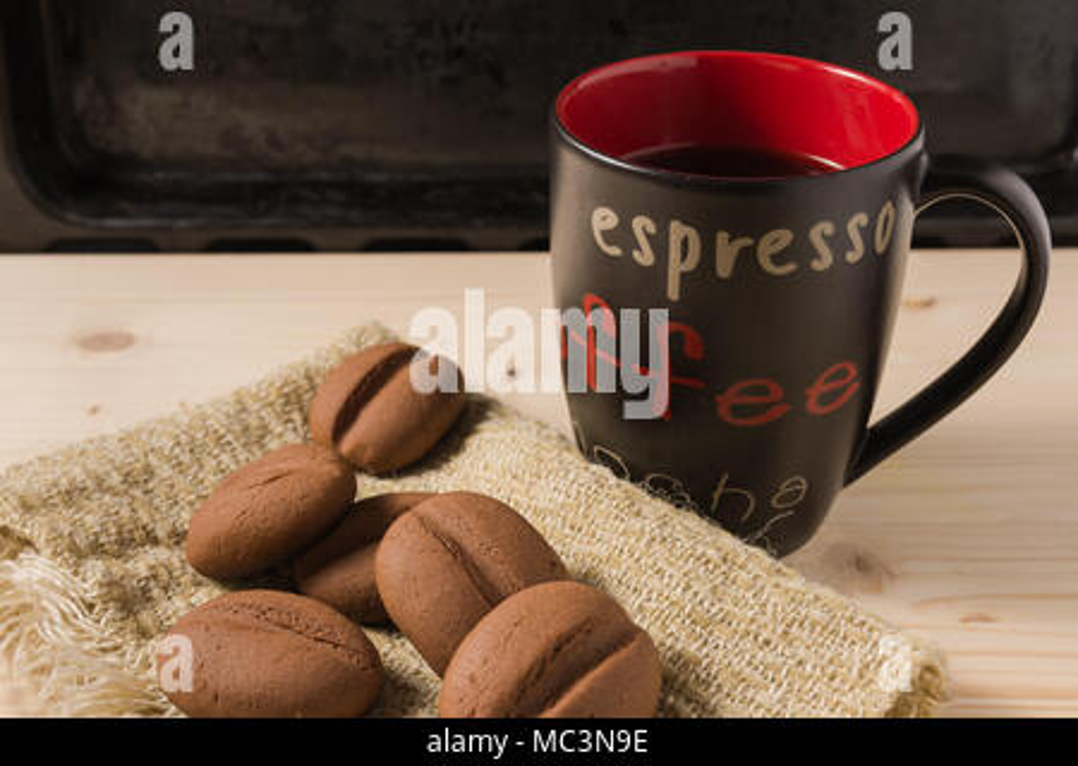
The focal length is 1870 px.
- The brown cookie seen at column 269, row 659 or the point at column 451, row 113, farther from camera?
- The point at column 451, row 113
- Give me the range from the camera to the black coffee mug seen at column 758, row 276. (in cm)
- 41.3 cm
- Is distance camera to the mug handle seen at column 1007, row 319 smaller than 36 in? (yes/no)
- Yes
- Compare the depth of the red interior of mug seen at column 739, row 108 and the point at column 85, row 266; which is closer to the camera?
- The red interior of mug seen at column 739, row 108
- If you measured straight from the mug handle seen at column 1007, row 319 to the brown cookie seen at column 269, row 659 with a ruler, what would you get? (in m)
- 0.191 m
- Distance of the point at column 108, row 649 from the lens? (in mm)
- 421 mm
